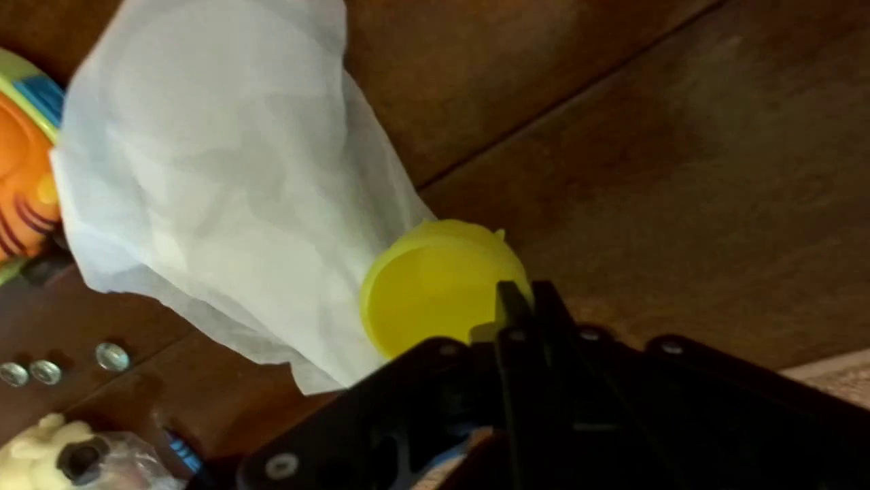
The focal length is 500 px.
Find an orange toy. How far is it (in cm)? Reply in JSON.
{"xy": [24, 177], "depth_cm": 19.3}
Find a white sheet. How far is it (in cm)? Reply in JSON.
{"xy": [238, 183], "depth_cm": 16.6}
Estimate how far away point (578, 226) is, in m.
0.196
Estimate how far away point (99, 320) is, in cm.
29.7
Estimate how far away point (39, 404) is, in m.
0.365
